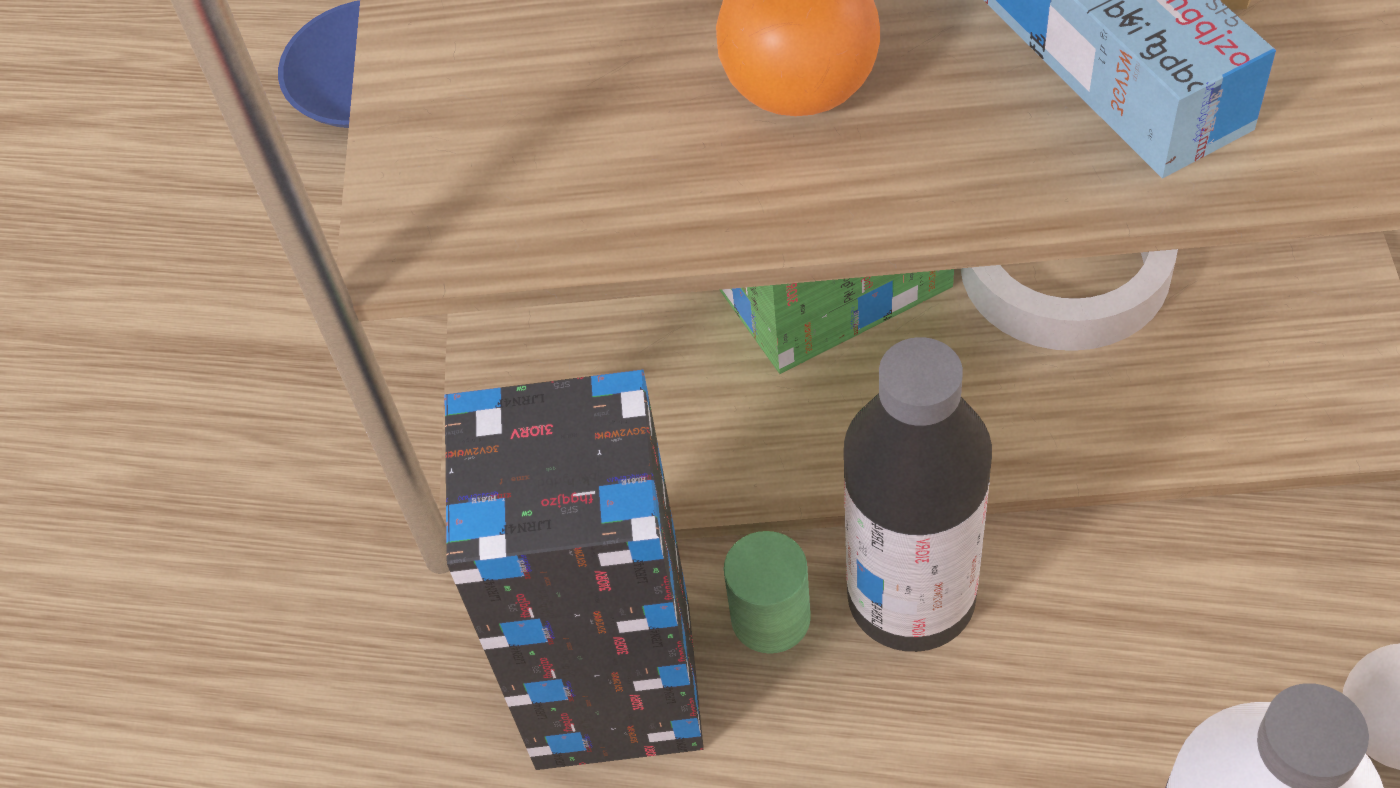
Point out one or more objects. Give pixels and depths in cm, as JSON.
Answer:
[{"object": "box", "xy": [573, 566], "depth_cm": 58.8}, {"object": "cylinder", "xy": [768, 591], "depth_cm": 71.8}]

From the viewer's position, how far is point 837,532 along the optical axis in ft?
2.574

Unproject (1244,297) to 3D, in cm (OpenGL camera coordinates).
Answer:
(26.1, 4.6, -82.7)

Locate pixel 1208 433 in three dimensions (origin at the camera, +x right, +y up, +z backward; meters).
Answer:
(0.232, -0.018, -0.786)

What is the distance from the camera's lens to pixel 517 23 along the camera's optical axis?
70.8cm

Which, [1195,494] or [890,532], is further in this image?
[1195,494]

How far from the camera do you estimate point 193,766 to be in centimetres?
74.7

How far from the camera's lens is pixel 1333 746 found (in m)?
0.514

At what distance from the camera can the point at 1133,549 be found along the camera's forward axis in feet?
2.518

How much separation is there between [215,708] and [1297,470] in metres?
0.493

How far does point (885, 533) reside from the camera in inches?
26.31

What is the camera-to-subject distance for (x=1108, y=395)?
0.802m

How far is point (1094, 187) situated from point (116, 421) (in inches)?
19.46

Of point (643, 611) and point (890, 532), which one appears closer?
point (643, 611)

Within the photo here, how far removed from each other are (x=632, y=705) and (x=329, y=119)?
0.400 meters

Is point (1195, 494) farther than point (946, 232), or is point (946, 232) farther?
point (1195, 494)

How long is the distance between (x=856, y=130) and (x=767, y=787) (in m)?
0.274

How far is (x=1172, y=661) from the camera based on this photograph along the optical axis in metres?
0.736
